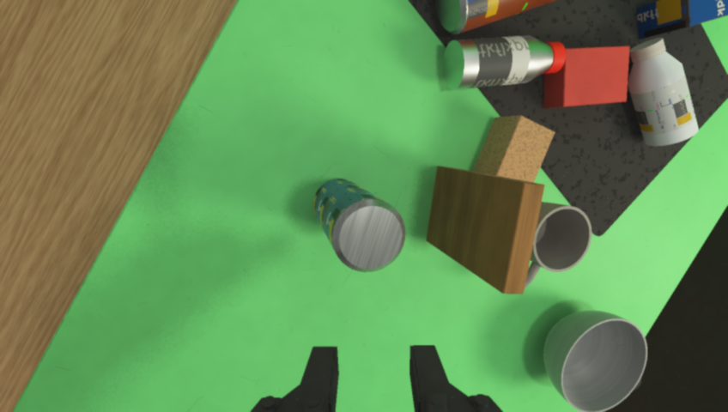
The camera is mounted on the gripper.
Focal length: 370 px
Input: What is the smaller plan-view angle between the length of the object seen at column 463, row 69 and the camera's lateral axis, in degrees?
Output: 6
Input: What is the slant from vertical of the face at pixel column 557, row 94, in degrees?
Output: 0
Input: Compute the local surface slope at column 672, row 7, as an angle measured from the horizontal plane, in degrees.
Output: 90
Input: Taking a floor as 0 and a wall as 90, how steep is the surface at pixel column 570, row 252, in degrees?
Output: 87
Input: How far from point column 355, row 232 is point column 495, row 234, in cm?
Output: 11.5
